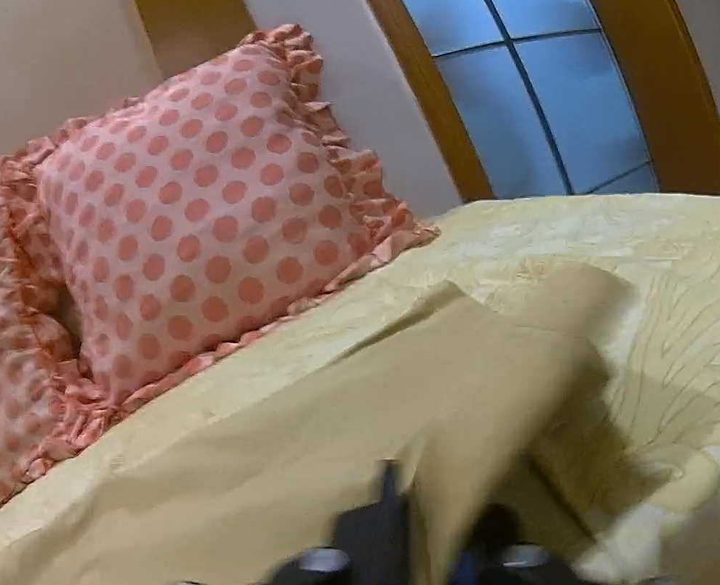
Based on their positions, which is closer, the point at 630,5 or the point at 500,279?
the point at 500,279

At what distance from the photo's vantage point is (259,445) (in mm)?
186

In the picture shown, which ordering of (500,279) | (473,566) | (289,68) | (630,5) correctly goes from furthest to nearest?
1. (630,5)
2. (289,68)
3. (500,279)
4. (473,566)

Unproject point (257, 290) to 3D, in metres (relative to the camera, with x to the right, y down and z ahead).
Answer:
(-0.108, -0.004, 0.465)

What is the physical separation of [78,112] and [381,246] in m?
0.55

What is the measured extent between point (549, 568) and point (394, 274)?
0.34 metres

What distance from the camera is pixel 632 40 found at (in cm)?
111.3

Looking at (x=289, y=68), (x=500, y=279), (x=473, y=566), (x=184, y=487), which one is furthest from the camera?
(x=289, y=68)

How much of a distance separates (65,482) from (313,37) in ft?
2.31

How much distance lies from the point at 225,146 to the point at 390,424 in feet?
1.41

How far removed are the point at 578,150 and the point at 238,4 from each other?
1.05 meters

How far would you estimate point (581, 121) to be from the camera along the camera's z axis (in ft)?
3.95

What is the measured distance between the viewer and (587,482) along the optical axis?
97 millimetres

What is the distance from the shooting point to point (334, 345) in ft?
0.98

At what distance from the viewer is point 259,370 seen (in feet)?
1.09

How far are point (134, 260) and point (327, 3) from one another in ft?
1.76

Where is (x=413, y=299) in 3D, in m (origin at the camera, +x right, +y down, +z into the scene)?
(0.036, 0.005, 0.306)

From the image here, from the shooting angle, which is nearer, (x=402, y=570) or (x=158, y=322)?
(x=402, y=570)

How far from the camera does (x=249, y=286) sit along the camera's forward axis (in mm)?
463

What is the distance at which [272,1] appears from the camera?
0.63 metres

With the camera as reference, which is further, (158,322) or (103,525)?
(158,322)

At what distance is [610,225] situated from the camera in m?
0.26

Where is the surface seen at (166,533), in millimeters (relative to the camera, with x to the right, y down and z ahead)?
(-85, 96, 154)
